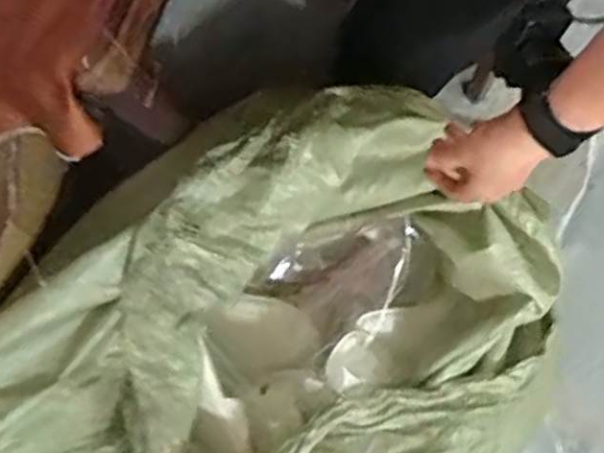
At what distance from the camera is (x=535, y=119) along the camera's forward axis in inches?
19.36

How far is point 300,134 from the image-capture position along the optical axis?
79.2cm

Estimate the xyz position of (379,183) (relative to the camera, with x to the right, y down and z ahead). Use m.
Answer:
(0.084, -0.049, 0.809)

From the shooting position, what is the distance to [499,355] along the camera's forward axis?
0.85m

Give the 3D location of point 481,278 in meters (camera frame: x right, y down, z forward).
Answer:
(0.188, 0.050, 0.802)

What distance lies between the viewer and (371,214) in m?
0.85

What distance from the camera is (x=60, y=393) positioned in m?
0.87

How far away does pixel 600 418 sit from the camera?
1235 mm

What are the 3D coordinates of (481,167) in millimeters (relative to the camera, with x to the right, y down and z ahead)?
(136, -47, 566)

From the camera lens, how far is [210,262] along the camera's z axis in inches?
32.23

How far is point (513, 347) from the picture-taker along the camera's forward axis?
0.86m

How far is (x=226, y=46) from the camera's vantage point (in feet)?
4.23

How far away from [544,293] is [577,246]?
0.53 m

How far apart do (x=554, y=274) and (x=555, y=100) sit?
1.153 feet

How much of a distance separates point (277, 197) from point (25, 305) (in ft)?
0.97

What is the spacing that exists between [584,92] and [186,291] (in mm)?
487

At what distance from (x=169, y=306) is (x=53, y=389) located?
6.87 inches
